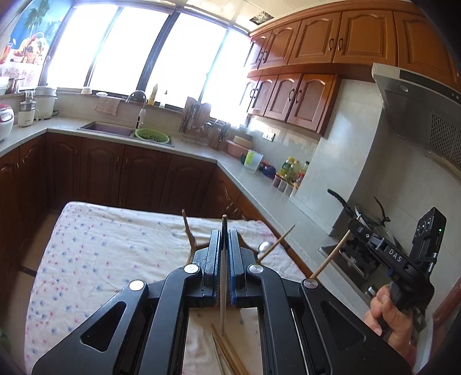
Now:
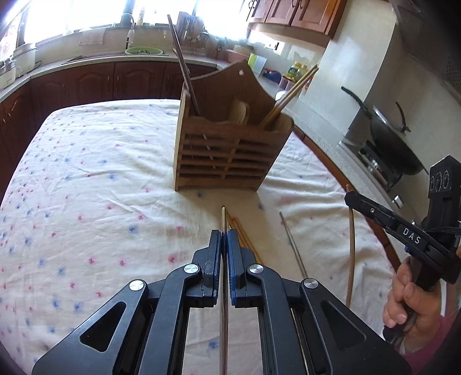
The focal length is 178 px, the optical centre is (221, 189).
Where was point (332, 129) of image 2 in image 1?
[317, 230]
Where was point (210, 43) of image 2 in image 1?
[212, 134]
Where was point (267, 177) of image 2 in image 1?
hidden
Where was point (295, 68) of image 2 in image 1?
[289, 164]
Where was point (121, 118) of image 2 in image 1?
[135, 236]
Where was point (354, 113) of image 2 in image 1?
[338, 213]
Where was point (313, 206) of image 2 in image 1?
hidden
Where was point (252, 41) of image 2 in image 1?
[251, 129]
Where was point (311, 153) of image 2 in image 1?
[292, 264]
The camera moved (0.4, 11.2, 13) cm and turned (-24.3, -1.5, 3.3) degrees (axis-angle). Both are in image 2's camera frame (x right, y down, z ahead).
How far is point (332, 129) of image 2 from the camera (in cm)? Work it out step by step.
Match in image 1: (317, 230)
Lens distortion: too large to triangulate
Estimated depth ≈ 64.6 cm
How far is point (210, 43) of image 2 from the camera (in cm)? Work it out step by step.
Match in image 1: (212, 134)
Lens distortion: too large to triangulate
Estimated depth ≈ 118.7 cm
